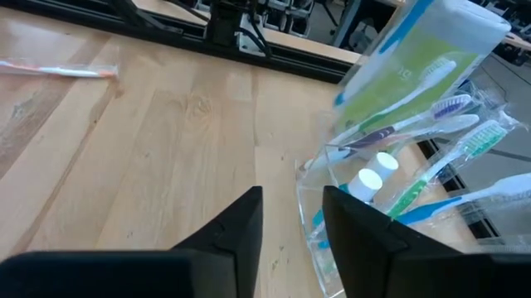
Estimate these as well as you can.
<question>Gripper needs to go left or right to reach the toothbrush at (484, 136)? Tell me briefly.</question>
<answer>With respect to the fingers, the toothbrush at (484, 136) is located on the right.</answer>
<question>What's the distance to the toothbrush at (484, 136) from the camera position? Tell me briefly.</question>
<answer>The distance from the camera to the toothbrush at (484, 136) is 19.3 centimeters.</answer>
